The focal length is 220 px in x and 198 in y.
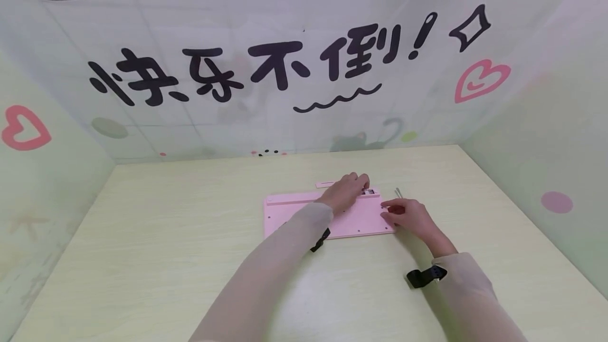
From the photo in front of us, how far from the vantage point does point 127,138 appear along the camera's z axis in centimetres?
51.1

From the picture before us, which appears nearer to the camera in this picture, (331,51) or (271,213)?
(331,51)

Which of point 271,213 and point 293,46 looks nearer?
point 293,46

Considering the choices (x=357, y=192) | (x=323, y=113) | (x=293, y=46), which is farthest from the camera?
(x=323, y=113)

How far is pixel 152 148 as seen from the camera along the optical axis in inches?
21.47

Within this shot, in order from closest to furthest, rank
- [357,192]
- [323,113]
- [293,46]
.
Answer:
[293,46]
[357,192]
[323,113]

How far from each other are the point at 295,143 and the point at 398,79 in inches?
11.67

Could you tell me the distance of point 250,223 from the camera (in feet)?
1.53

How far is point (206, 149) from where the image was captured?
1.854 feet

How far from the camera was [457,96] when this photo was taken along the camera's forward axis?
0.53 meters

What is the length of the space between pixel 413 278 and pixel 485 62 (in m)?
0.51

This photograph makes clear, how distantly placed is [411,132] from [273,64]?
421 mm

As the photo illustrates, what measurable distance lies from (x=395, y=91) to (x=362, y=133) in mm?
138

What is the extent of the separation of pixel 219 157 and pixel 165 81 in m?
0.25

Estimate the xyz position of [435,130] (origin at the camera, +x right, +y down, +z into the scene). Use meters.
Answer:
(0.359, -0.121, 0.609)

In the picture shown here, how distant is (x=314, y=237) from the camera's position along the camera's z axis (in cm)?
36.0

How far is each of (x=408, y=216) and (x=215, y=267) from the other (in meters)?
0.37

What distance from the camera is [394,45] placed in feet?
1.36

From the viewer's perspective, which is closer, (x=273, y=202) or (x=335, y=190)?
(x=335, y=190)

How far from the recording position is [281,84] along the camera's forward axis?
435 millimetres

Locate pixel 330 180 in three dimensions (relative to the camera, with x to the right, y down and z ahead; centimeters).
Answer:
(6.6, 2.9, 56.8)

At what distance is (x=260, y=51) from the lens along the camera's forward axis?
1.236 feet

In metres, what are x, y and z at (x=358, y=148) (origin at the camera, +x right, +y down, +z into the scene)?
(0.157, -0.069, 0.644)
